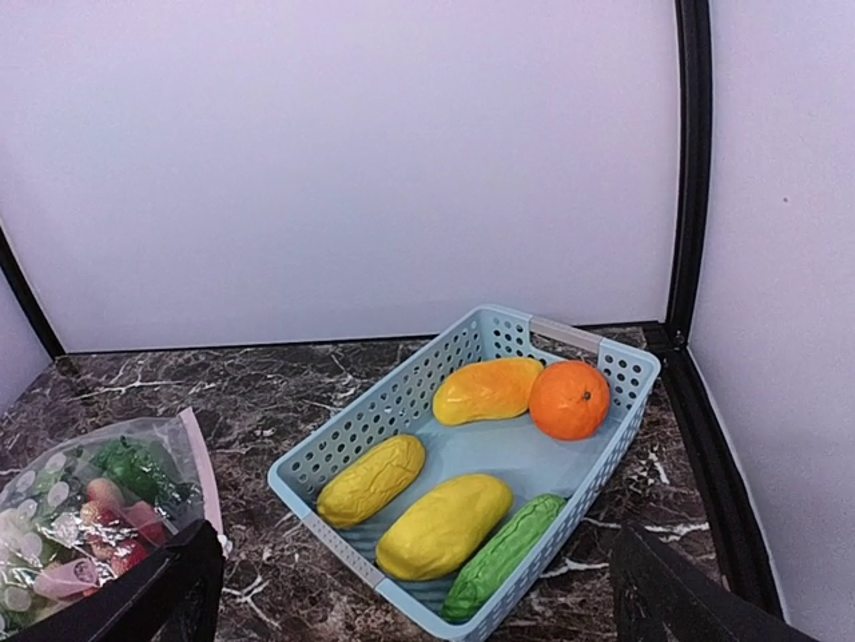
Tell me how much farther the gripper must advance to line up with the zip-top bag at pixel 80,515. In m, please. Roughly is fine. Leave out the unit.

0.13

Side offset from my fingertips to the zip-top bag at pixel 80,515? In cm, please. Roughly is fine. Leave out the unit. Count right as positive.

-28

